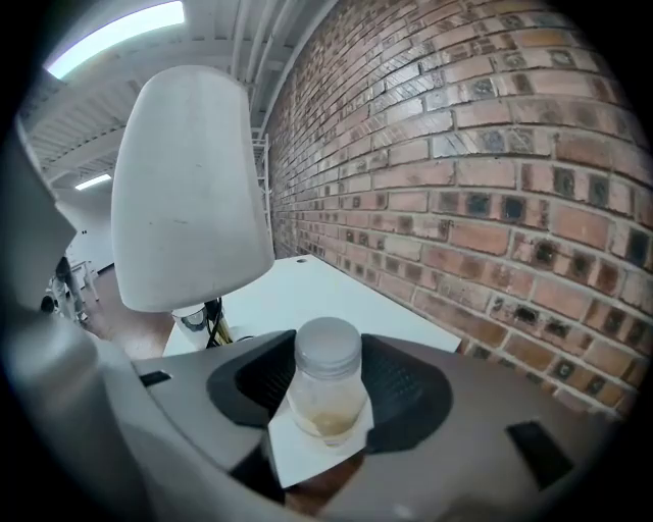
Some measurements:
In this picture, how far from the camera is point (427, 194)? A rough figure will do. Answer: 0.30 m.
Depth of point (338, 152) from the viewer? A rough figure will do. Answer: 0.54 m.
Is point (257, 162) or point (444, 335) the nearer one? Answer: Point (444, 335).
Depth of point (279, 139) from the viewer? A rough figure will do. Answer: 1.23 m.
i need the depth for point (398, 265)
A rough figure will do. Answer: 0.40 m.
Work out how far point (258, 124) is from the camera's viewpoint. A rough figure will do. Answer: 2.17 m.
